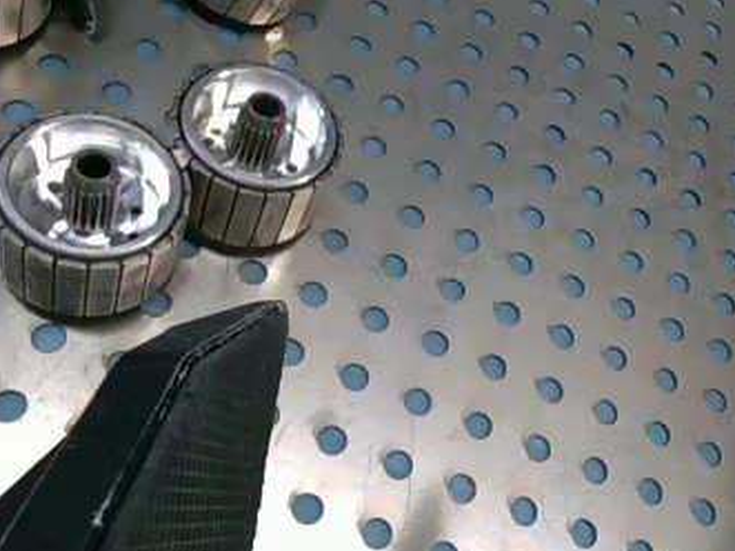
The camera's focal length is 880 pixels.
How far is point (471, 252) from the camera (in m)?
0.214
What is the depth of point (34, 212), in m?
0.157
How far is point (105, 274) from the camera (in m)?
0.162
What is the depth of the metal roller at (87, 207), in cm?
17.3
